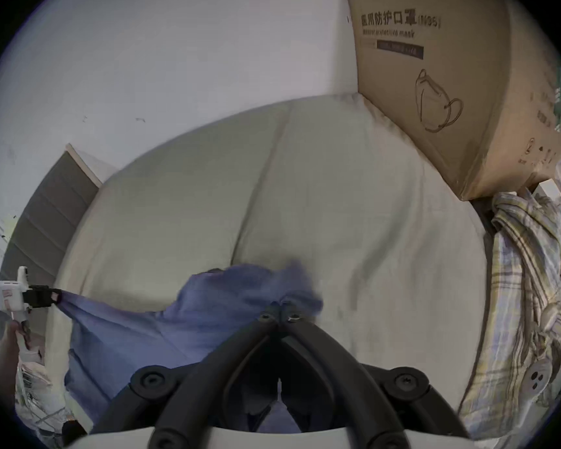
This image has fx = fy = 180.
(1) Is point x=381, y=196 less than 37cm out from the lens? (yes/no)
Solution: yes
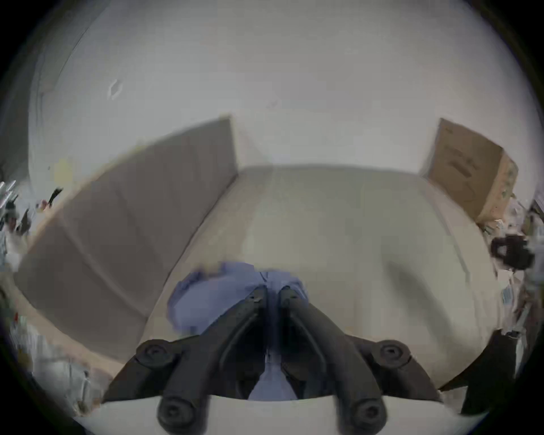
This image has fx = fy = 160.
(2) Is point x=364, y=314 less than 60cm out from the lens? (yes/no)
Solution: yes
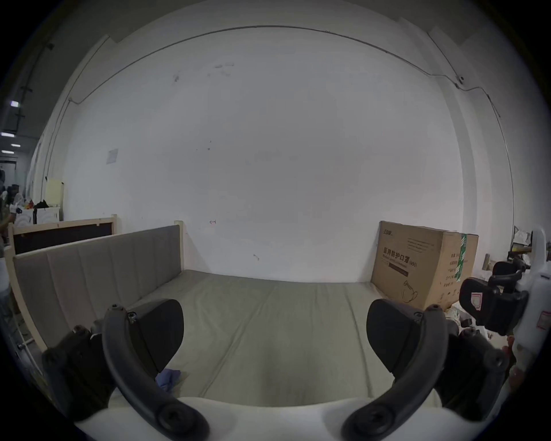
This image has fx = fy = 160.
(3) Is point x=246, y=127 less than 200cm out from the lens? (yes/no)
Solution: yes
